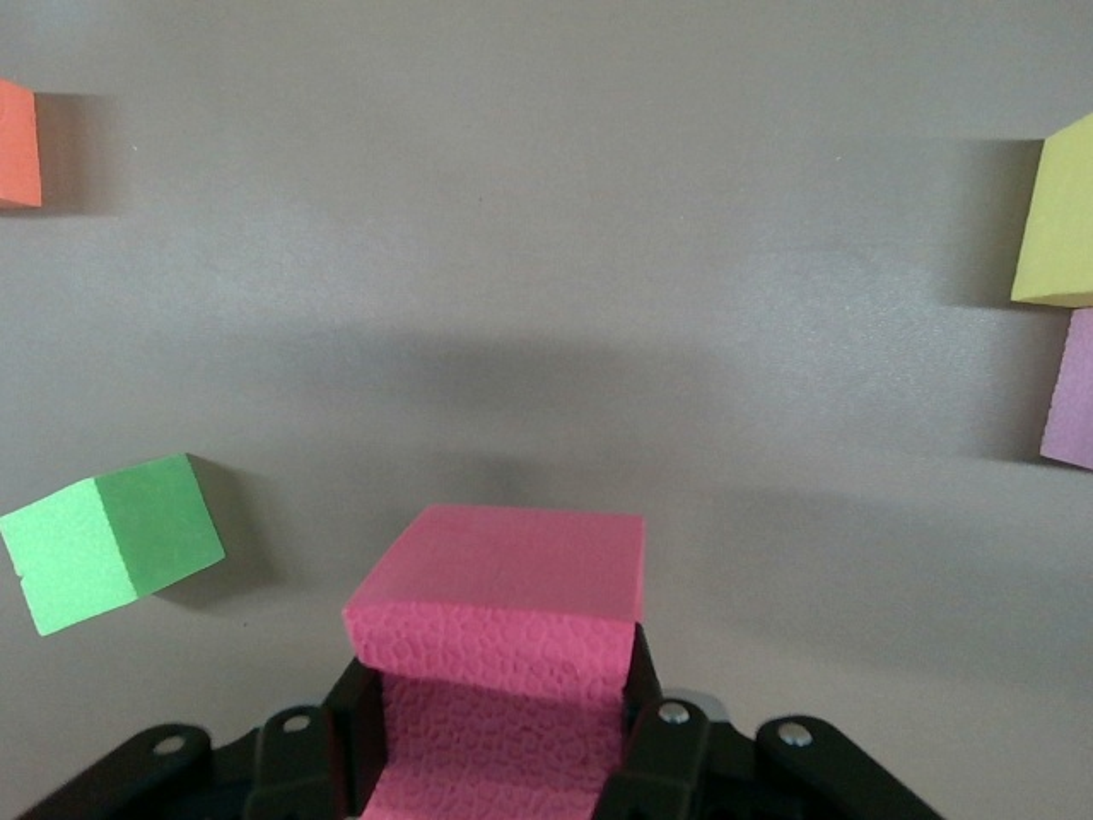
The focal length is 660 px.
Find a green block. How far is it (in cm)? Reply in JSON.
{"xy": [113, 549], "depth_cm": 29.3}
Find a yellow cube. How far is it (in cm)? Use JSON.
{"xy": [1059, 214], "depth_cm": 23.3}
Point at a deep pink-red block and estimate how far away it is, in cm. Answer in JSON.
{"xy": [504, 598], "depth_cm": 13.2}
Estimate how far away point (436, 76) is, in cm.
30.2
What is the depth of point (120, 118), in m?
0.338
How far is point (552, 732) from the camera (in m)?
0.131
